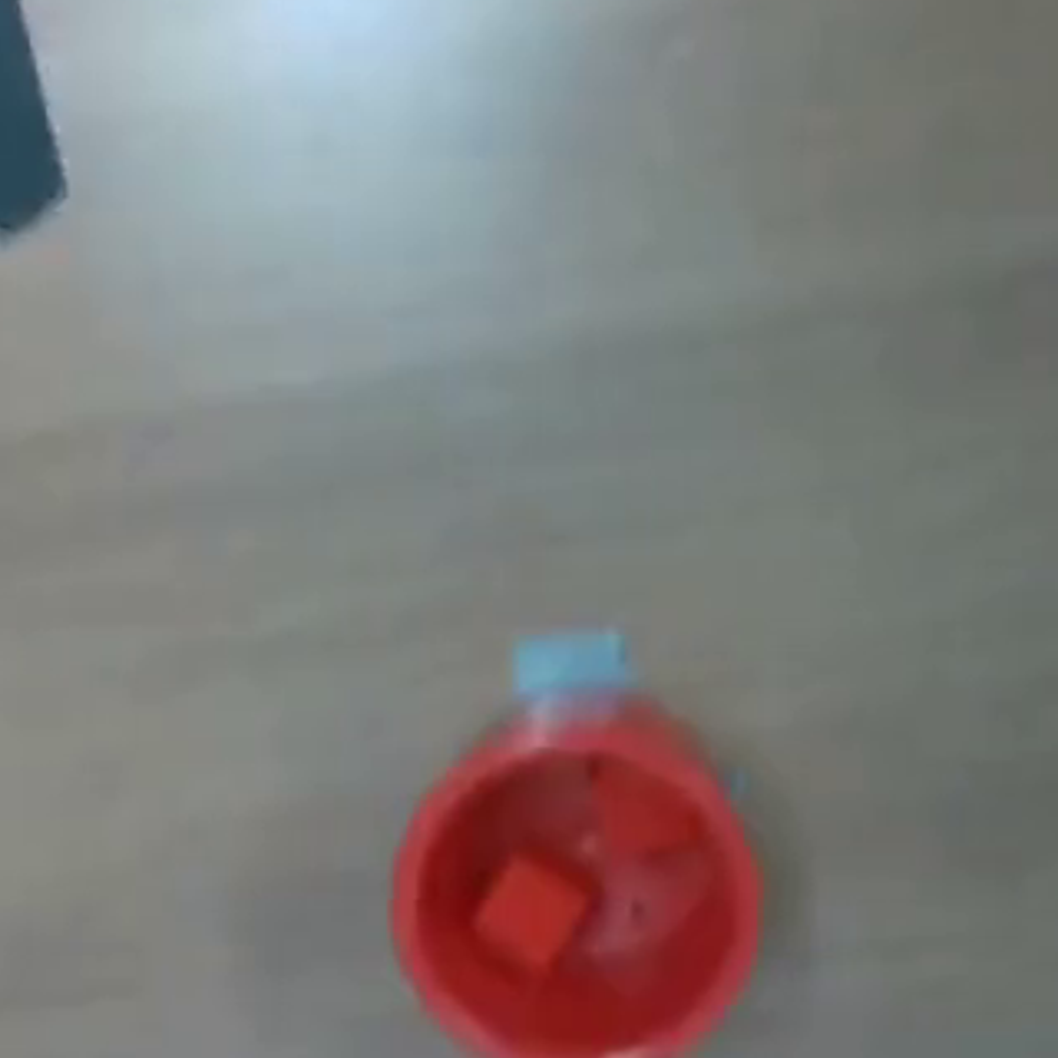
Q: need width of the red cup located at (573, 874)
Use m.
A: 0.096 m
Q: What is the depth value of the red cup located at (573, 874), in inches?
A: 23.0 in
